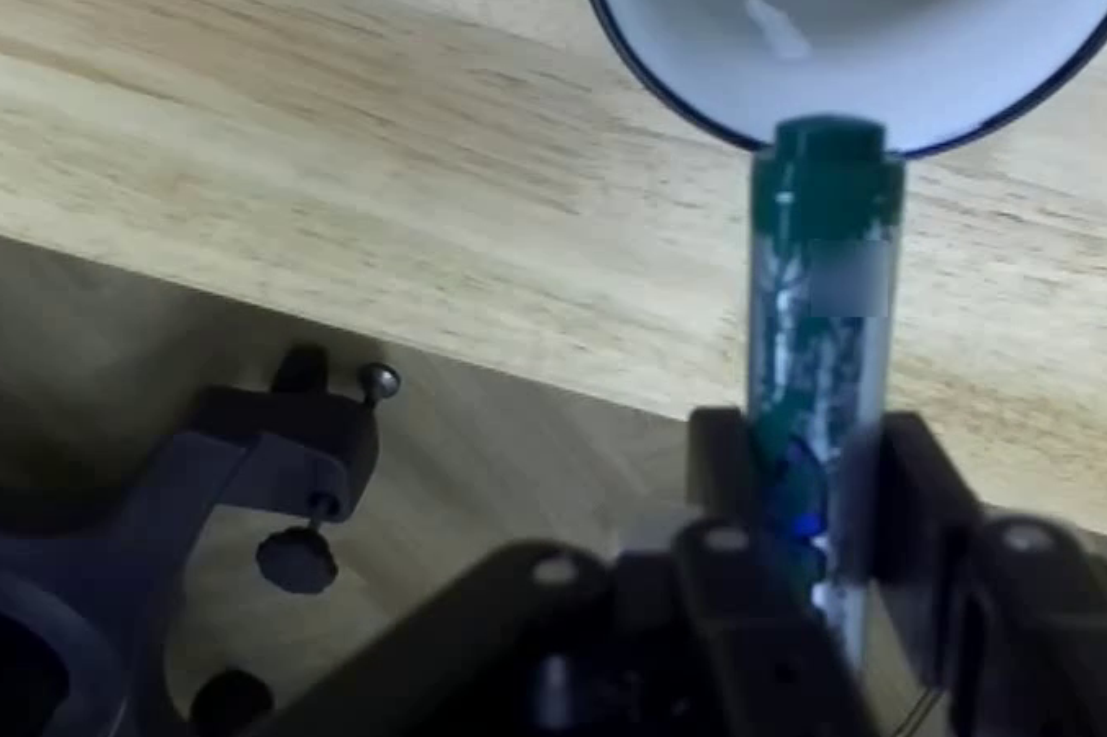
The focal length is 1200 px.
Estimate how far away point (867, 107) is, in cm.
23.0
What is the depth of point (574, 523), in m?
1.50
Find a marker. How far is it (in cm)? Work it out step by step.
Location: (816, 352)
Endpoints: (748, 380), (883, 388)
Size in the image = √((883 - 748)² + (388 - 380)²) = 135 px
Actual size ≈ 1.8 cm
Depth = focal length · actual size / size in the image = 1200 · 1.8 / 135 = 16.0 cm
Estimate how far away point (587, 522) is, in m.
1.50
